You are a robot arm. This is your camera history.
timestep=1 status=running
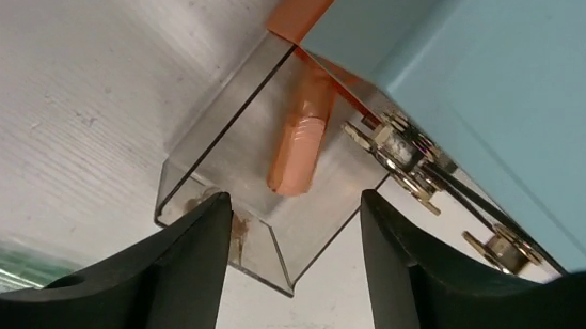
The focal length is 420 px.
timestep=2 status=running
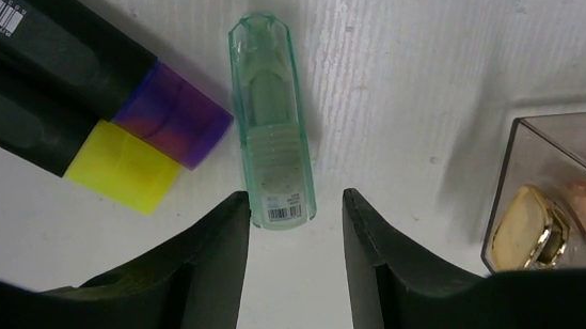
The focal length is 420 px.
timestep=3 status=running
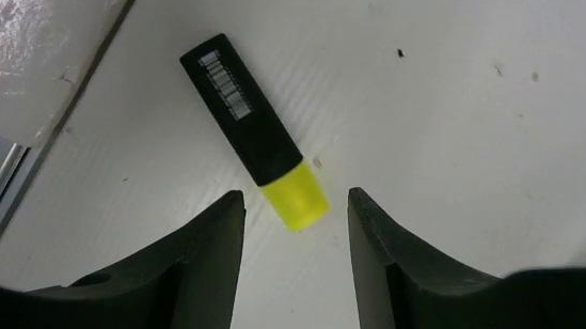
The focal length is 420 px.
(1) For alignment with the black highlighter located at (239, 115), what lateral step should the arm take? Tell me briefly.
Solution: Roughly 3 cm left.
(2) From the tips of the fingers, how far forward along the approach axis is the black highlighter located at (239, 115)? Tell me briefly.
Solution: It's 6 cm.
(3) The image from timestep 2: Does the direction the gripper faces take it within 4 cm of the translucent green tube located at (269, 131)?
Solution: yes
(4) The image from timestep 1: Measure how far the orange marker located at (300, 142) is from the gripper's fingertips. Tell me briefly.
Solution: My estimate: 9 cm.
